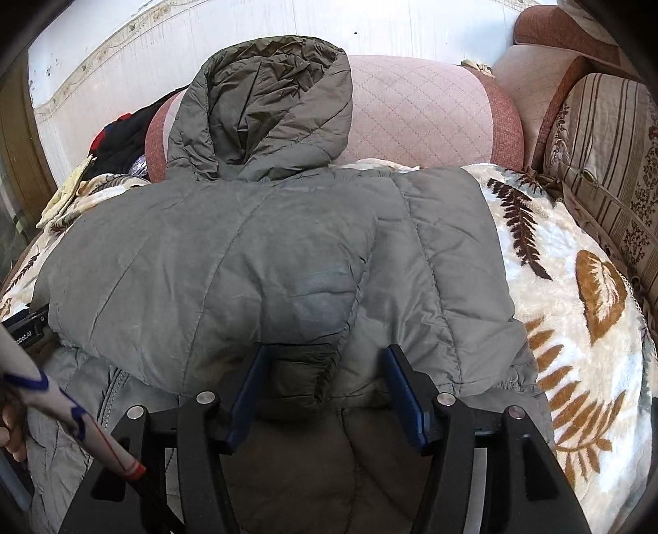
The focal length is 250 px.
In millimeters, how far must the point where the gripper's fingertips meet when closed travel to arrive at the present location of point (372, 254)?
59

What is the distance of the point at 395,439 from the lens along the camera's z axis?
95 mm

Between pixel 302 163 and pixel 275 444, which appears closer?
pixel 275 444

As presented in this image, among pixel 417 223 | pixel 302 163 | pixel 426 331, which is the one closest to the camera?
pixel 426 331

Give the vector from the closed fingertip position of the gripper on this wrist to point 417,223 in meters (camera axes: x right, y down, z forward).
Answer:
(0.058, -0.075, 0.024)

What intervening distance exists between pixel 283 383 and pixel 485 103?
20.54 inches

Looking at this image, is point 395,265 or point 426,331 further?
point 395,265

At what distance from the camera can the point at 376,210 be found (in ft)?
0.534

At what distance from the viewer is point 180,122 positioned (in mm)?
267

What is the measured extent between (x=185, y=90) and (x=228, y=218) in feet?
1.740

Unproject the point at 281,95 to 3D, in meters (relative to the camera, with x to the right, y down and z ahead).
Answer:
(-0.066, -0.284, 0.301)

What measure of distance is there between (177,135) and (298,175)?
205 mm

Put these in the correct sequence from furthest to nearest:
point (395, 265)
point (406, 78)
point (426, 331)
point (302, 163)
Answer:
point (406, 78) > point (302, 163) > point (395, 265) > point (426, 331)

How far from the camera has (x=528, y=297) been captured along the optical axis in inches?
6.49

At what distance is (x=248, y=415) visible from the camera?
76mm

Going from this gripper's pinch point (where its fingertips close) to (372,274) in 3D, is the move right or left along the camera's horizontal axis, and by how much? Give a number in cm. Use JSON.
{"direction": "right", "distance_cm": 2.3}

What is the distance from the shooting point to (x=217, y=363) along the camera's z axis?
9.9cm

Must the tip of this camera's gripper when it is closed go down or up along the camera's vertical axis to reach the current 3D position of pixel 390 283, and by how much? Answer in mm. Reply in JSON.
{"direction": "up", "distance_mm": 37}

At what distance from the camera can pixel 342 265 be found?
11.8 centimetres

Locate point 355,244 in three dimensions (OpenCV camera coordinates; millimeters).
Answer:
(15, -20, 128)

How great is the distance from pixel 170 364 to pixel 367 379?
0.090 m

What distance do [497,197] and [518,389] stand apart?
0.922 feet

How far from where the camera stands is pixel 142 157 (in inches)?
17.90

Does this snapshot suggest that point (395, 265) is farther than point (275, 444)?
Yes

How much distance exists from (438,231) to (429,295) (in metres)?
0.050

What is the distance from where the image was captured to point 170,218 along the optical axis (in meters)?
0.141

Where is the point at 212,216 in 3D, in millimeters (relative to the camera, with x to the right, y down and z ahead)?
(-69, -42, 141)
